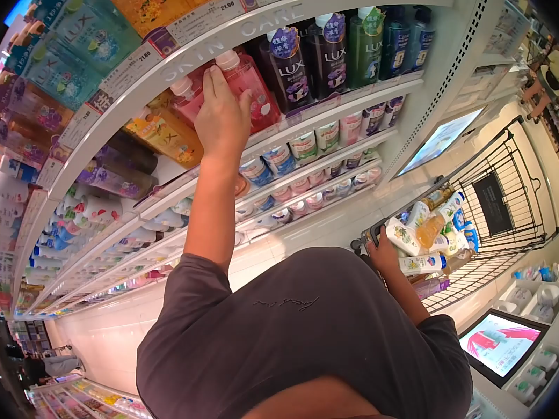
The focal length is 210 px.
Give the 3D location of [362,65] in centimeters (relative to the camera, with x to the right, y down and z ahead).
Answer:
(18.3, -31.5, 36.6)

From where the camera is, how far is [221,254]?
34.3 centimetres

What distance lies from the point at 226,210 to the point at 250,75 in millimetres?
234

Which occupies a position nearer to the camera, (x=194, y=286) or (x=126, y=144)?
(x=194, y=286)

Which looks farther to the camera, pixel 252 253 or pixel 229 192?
pixel 252 253

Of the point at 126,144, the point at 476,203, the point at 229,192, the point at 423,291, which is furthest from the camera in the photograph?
the point at 476,203

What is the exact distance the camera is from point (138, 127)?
11.62 inches

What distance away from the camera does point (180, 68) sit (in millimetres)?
203

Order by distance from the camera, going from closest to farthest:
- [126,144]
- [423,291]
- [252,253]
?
[126,144] → [423,291] → [252,253]

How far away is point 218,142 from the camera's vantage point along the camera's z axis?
0.288m

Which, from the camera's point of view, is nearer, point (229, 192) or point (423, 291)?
point (229, 192)

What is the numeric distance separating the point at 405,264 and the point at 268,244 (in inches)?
38.78

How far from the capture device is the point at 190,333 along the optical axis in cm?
20.6

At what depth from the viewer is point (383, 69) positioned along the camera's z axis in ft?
1.302

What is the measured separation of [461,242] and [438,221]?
10.14 inches

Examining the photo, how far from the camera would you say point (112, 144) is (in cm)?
37.7

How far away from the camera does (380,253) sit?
21.19 inches

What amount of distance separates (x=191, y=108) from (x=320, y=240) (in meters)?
1.218

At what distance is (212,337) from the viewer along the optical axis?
0.206 m

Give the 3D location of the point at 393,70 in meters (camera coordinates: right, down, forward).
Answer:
(0.286, -0.346, 0.396)

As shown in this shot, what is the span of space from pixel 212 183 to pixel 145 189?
328 mm

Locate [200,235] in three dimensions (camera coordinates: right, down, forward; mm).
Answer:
(-128, 43, 328)

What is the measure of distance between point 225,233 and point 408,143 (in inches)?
29.85
